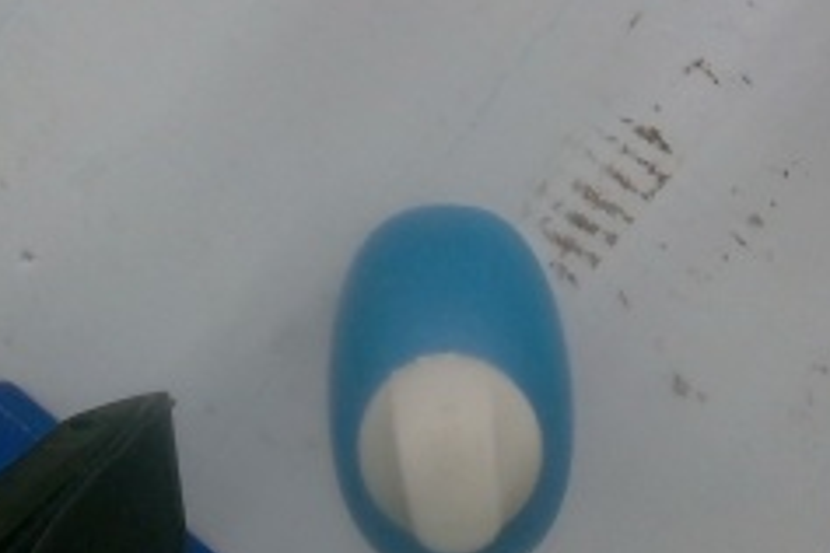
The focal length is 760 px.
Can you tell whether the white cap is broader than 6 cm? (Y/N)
N
